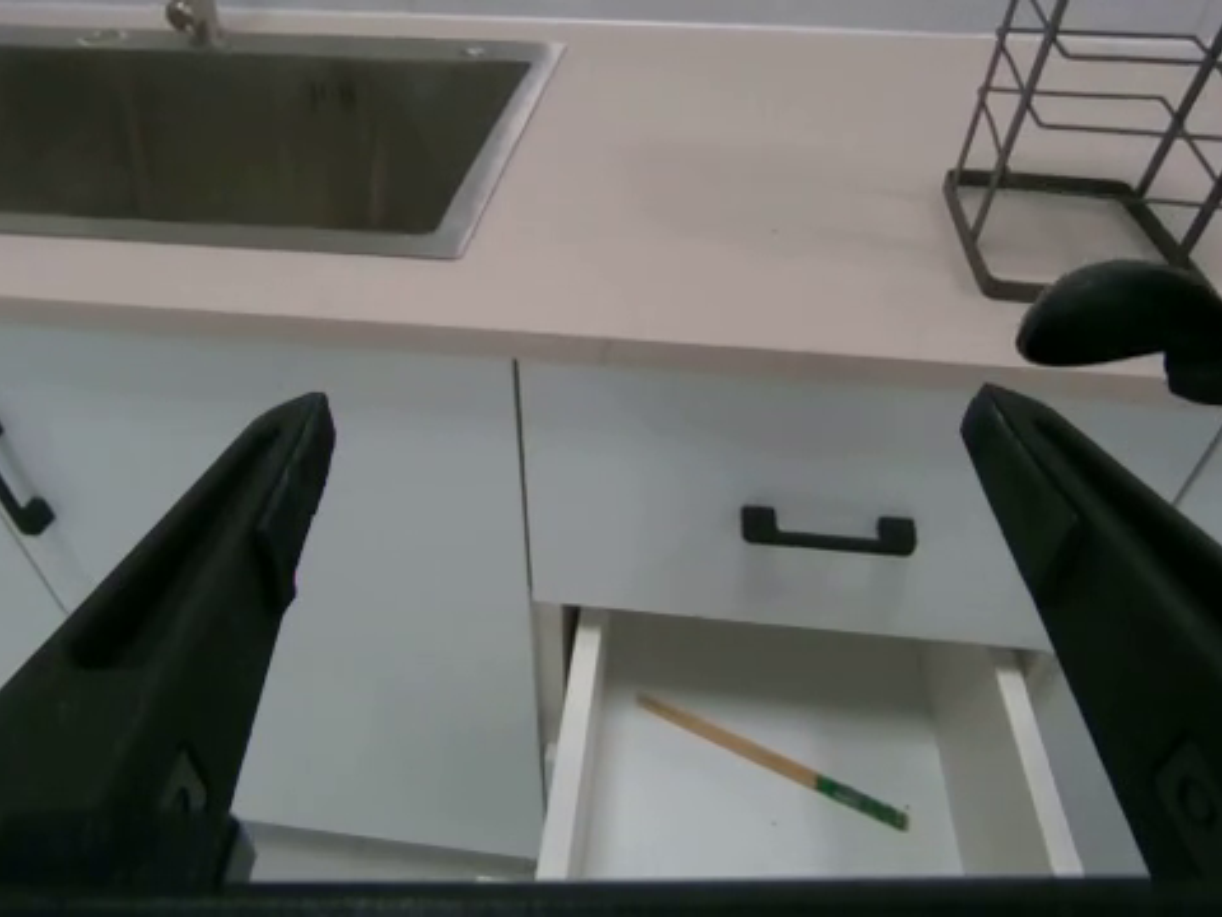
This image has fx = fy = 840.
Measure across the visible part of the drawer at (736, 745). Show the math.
Physical size ≈ 32.4 cm
Endpoints: (558, 745), (1042, 745)
Apparent size = 1042 − 558 = 484 px
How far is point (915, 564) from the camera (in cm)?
52.1
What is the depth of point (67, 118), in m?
0.834
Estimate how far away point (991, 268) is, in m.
0.469
